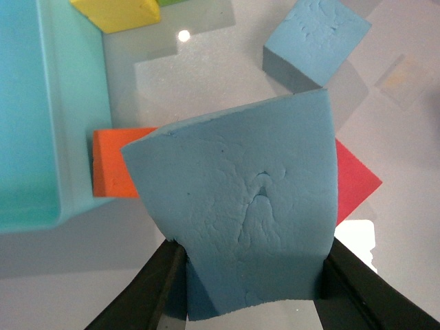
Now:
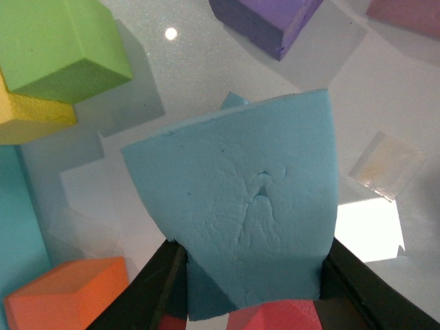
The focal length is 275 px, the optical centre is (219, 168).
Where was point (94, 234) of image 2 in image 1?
[157, 117]
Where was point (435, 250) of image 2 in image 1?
[434, 148]
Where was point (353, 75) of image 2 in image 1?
[387, 10]
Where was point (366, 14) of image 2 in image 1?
out of view
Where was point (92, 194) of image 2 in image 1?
[161, 83]
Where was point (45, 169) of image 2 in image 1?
[122, 59]
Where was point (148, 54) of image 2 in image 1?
out of view
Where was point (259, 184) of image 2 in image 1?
moved
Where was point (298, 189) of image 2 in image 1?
moved
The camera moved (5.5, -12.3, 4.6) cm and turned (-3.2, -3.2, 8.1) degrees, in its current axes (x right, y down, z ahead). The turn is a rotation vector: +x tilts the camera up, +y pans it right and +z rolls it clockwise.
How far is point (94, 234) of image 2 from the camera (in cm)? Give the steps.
In image 1: (157, 117)
Lens distortion: small
Without the rotation = (157, 117) rotated by (3.2, 3.2, -8.1) degrees = (165, 110)
Parallax in y = 110 - 234 = -124 px
Pixels from centre = 110 - 168 = -58 px
Depth = (focal length * move down - pixels from centre * move ahead) / parallax = (275 * (-12.3) - (-58) * 4.6) / (-124) = (-3382.5 - (-266.8)) / (-124) = -3115.7 / (-124) = 25.1 cm
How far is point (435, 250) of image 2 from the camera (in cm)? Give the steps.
In image 1: (434, 148)
Lens distortion: small
Without the rotation = (434, 148) rotated by (3.2, 3.2, -8.1) degrees = (456, 98)
Parallax in y = 98 - 250 = -152 px
Pixels from centre = 98 - 168 = -70 px
Depth = (focal length * move down - pixels from centre * move ahead) / parallax = (275 * (-12.3) - (-70) * 4.6) / (-152) = (-3382.5 - (-322)) / (-152) = -3060.5 / (-152) = 20.1 cm
